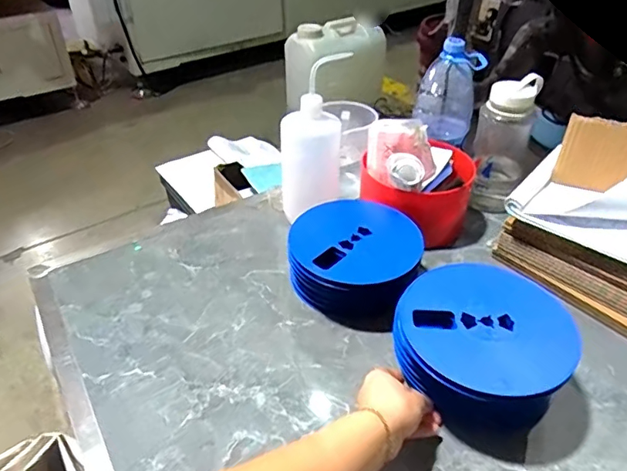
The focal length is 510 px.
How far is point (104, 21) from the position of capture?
2328 millimetres

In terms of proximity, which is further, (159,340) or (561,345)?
(159,340)

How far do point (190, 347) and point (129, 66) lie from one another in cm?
183.2

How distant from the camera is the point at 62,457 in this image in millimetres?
579

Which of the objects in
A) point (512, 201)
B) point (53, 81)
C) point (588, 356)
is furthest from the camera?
point (53, 81)

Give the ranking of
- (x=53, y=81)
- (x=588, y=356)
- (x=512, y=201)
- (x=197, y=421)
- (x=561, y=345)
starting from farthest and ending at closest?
1. (x=53, y=81)
2. (x=512, y=201)
3. (x=588, y=356)
4. (x=197, y=421)
5. (x=561, y=345)

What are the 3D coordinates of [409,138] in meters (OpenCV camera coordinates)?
(0.141, -0.142, 0.742)

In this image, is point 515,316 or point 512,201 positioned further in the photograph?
point 512,201

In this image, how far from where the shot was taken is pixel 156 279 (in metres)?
0.725

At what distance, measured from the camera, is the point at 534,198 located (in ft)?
2.293

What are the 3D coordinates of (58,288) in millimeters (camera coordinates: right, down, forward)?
(-355, 73, 706)

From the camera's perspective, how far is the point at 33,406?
109.4 cm

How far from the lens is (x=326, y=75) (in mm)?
1722

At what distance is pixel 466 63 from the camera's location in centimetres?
81.6

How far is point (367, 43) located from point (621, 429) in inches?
60.45

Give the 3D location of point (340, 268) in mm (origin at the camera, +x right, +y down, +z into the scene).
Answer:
(34, 41, 634)

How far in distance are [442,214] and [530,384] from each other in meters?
0.326

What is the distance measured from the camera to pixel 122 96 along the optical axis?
7.539 ft

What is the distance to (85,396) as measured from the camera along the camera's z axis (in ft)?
1.861

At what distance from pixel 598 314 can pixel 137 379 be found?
1.928 feet

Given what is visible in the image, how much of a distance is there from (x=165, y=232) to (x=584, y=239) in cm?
60.3

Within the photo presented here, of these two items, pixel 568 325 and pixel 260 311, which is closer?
pixel 568 325

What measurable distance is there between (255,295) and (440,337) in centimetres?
28.4
